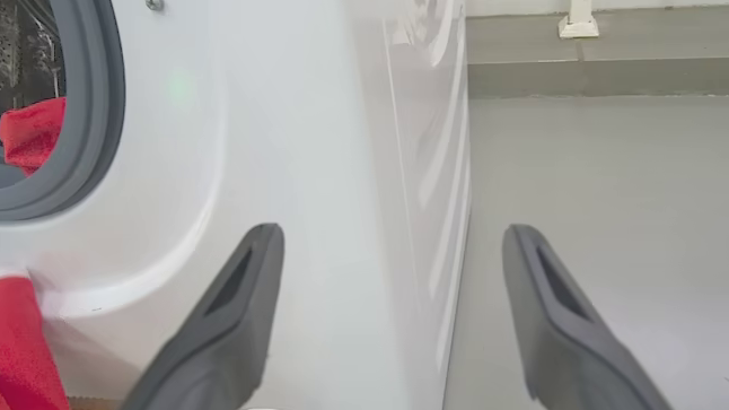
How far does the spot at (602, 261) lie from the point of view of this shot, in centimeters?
The depth is 71.4 centimeters.
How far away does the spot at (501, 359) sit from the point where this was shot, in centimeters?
Close to 61.4 centimeters.
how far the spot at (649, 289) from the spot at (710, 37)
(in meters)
About 0.643 meters, straight-line.
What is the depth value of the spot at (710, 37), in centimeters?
103.0 centimeters.
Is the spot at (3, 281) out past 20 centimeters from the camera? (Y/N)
Y
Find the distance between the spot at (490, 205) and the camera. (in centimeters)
Roughly 83.7 centimeters from the viewpoint.
